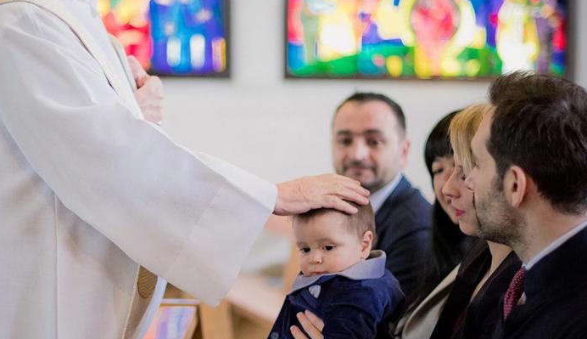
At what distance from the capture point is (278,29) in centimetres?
589

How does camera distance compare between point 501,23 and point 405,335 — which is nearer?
point 405,335

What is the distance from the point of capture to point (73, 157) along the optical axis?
1.78 m

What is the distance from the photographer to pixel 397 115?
3.25 m

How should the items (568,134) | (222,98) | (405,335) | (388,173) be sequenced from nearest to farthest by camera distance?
1. (568,134)
2. (405,335)
3. (388,173)
4. (222,98)

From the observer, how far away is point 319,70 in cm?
593

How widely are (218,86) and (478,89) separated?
182cm

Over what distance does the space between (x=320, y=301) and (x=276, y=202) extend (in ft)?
1.06

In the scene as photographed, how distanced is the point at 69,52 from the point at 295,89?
415 centimetres

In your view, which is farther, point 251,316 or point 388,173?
point 251,316

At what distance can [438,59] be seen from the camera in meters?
6.10

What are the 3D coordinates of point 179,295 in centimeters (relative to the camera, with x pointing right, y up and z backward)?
(-71, -78, -554)

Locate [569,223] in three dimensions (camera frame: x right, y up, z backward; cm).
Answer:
(46, -9, -154)

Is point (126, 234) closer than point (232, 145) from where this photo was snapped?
Yes

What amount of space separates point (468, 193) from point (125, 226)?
76cm

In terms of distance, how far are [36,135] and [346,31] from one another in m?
4.31

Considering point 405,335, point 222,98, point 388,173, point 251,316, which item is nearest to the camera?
point 405,335

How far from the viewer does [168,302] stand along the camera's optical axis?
319 centimetres

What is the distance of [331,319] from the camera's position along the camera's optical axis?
2004mm

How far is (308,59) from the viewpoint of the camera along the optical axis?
5.92 m

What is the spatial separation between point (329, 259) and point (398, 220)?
799mm

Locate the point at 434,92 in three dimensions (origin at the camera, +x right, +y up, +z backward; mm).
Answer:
(964, 529, -6194)

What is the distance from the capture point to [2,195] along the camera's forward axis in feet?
6.14
